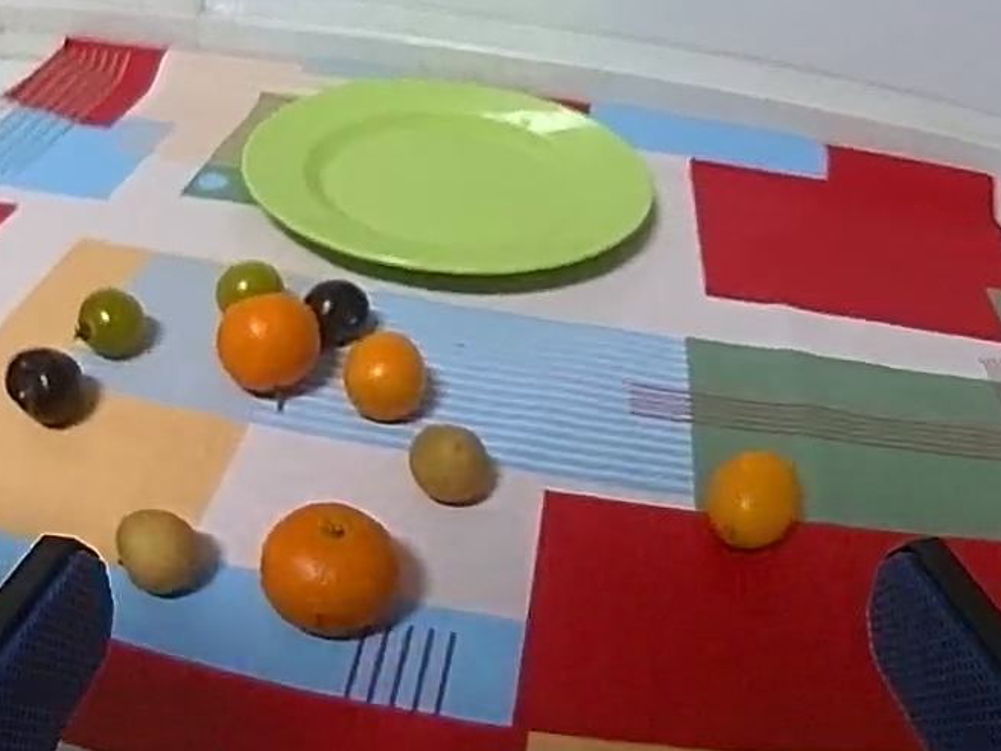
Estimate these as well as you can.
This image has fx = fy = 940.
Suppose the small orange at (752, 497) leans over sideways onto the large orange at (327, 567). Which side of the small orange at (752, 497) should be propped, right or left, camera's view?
left
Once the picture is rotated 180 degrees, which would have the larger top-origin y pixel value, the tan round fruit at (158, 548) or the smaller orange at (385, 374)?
the smaller orange
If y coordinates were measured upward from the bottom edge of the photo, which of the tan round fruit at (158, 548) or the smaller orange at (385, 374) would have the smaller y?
the tan round fruit
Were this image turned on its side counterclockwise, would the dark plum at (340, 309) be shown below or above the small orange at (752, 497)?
below
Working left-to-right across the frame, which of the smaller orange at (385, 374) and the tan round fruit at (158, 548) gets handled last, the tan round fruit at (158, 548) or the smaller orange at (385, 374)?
the smaller orange
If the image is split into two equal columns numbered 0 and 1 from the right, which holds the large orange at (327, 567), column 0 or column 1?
column 1
